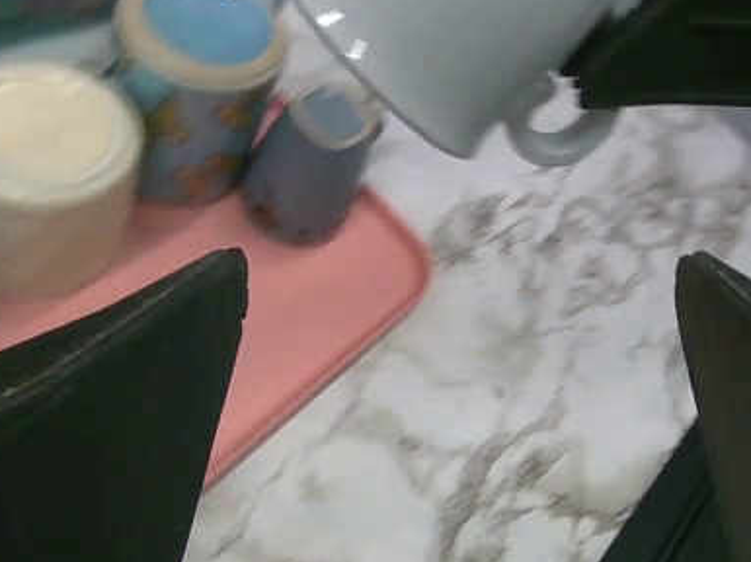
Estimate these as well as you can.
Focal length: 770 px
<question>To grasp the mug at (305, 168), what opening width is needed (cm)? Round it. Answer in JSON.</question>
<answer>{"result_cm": 6}</answer>
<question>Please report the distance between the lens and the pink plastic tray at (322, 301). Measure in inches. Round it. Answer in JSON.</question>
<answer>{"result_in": 18}</answer>
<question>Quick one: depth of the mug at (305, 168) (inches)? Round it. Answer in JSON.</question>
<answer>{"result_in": 16}</answer>
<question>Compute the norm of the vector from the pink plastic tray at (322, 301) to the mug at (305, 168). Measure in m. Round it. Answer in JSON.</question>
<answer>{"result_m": 0.09}</answer>
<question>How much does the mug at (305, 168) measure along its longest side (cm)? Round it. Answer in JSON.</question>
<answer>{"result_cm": 10}</answer>
